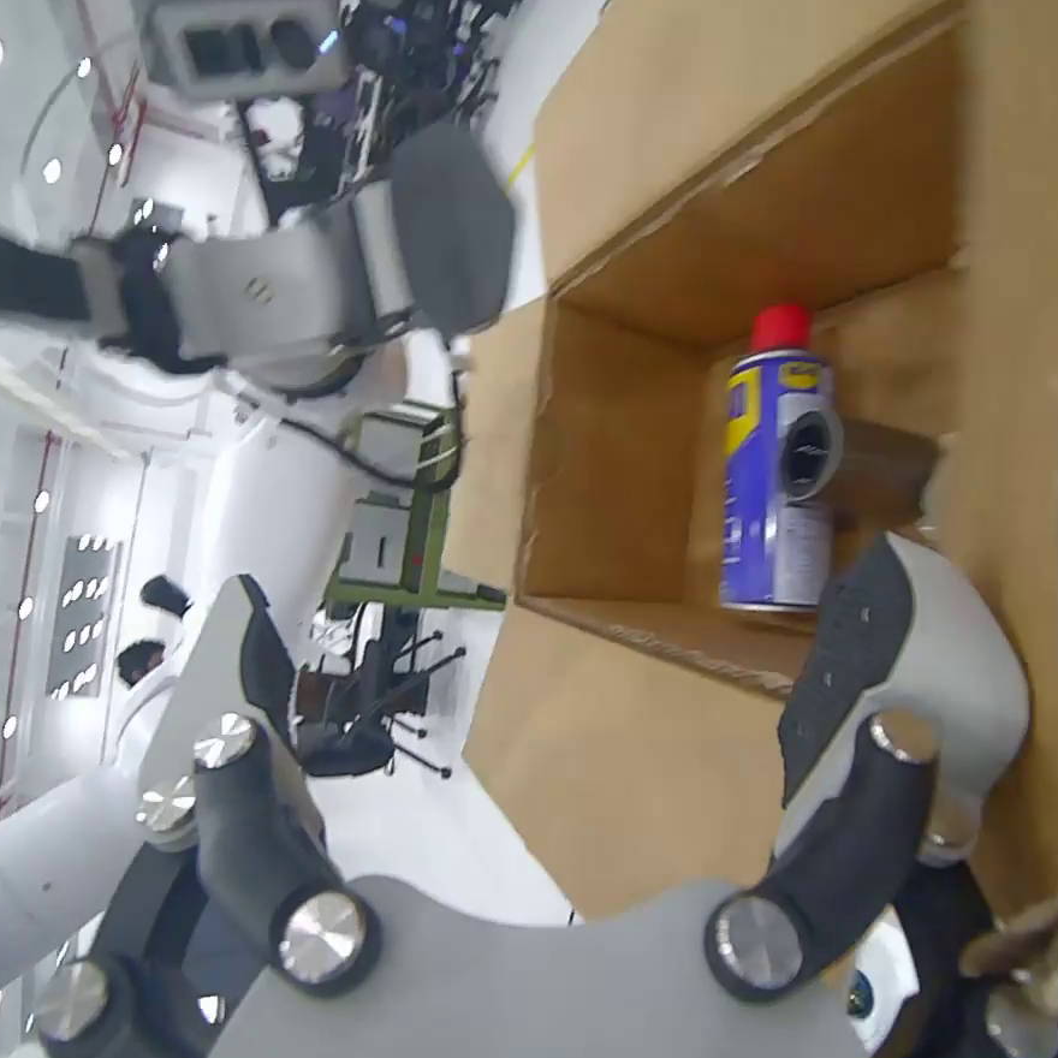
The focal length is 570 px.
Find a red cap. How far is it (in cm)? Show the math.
Location: (780, 326)
Opposite edges: (752, 330), (811, 325)
Apparent size = √((811 − 752)² + (330 − 325)²) = 59 px
Actual size ≈ 3.8 cm
Distance from the camera = focal length × actual size ÷ apparent size = 570 × 3.8 ÷ 59 = 36.7 cm
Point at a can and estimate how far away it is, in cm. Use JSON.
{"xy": [774, 541], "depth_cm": 33.8}
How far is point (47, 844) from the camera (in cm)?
37.8
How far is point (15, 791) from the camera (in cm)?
522.3
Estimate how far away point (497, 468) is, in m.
0.465
